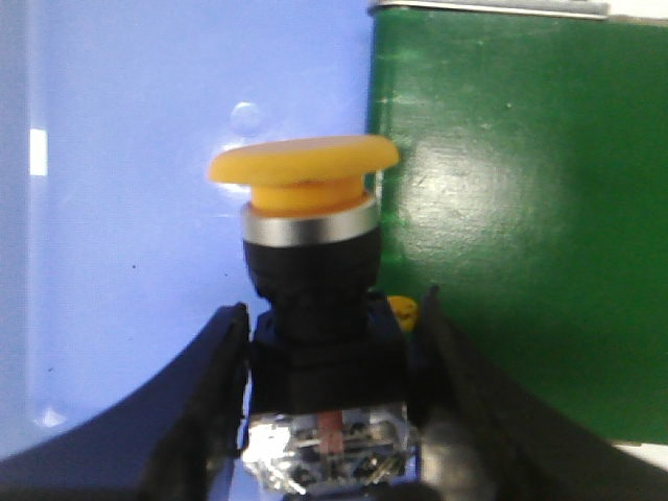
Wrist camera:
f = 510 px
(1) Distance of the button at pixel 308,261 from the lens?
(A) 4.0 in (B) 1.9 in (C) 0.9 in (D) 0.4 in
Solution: (A) 4.0 in
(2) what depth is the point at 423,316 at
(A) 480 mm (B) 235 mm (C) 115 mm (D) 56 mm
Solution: (C) 115 mm
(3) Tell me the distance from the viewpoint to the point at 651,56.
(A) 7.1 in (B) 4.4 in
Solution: (A) 7.1 in
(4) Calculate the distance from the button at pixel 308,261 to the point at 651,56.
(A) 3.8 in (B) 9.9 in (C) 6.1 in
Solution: (C) 6.1 in
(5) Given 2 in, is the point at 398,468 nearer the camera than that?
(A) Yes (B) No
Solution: (B) No
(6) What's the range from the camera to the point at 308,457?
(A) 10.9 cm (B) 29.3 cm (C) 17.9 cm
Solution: (A) 10.9 cm
